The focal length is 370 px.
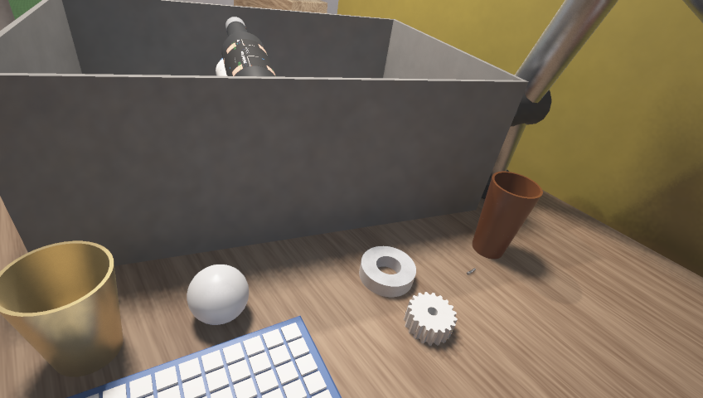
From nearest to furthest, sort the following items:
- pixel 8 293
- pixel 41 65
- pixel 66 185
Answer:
1. pixel 8 293
2. pixel 66 185
3. pixel 41 65

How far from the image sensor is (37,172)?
34.1 centimetres

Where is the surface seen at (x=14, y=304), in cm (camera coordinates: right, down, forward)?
(-26.6, 8.3, 29.1)

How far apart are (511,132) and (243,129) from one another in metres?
0.435

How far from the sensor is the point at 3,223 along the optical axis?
1.503 ft

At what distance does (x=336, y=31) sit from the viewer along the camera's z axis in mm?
759

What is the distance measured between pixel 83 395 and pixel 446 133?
47.3 cm

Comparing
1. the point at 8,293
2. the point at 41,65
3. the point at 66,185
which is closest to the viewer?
the point at 8,293

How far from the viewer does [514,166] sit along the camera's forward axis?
793 mm

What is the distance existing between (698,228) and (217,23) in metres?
0.874

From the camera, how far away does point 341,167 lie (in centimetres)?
46.9

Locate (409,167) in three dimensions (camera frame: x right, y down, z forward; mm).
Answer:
(81, -44, 513)

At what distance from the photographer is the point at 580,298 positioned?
19.24 inches

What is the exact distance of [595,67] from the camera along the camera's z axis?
0.629m

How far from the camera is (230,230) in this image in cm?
46.0

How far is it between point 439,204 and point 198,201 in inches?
13.95

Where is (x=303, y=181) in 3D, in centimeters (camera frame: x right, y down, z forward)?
(-5.9, -2.2, 45.9)

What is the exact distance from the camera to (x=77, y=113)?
12.79 inches

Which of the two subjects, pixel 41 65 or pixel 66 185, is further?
pixel 41 65

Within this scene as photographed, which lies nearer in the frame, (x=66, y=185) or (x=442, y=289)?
(x=66, y=185)

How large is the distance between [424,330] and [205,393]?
21.8 cm

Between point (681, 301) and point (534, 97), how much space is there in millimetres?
350
